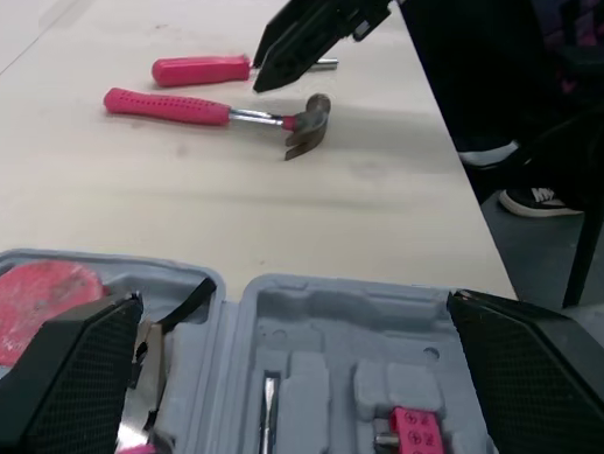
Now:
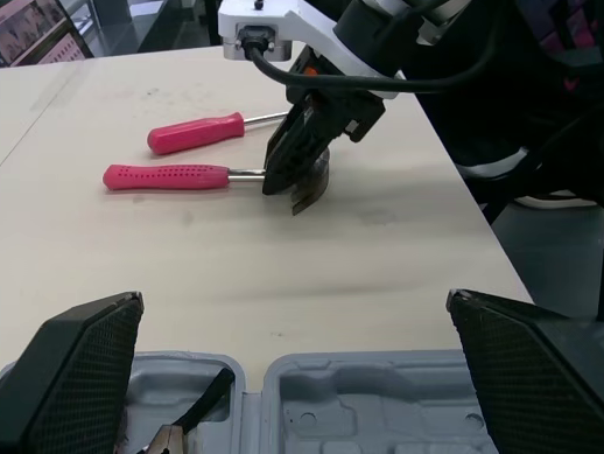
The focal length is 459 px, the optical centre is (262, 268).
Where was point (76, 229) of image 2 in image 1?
[72, 144]
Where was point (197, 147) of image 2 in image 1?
[200, 84]
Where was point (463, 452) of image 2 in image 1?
[418, 372]
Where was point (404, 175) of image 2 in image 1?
[398, 136]
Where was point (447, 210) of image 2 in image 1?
[434, 172]
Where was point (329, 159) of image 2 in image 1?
[329, 112]
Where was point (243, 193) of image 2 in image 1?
[241, 132]
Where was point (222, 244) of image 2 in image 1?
[215, 175]
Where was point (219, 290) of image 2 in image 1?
[208, 215]
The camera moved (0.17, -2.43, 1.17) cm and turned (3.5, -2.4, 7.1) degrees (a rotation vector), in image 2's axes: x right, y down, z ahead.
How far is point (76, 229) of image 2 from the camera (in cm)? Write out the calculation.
Same point in image 1: (72, 144)
Lens distortion: small
With the camera's turn undone = (72, 144) rotated by (-3.5, 2.4, -7.1) degrees = (85, 198)
Disparity in y = 198 - 229 = -31 px
Pixels from centre = 198 - 268 = -70 px
Depth = (focal length * move down - pixels from centre * move ahead) / disparity = (459 * (-2.43) - (-70) * 1.17) / (-31) = (-1115.37 - (-81.9)) / (-31) = -1033.47 / (-31) = 33.3 cm
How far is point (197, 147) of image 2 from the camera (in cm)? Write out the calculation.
Same point in image 1: (200, 84)
Lens distortion: small
With the camera's turn undone = (200, 84) rotated by (-3.5, 2.4, -7.1) degrees = (201, 124)
Disparity in y = 124 - 147 = -23 px
Pixels from centre = 124 - 268 = -144 px
Depth = (focal length * move down - pixels from centre * move ahead) / disparity = (459 * (-2.43) - (-144) * 1.17) / (-23) = (-1115.37 - (-168.48)) / (-23) = -946.89 / (-23) = 41.2 cm
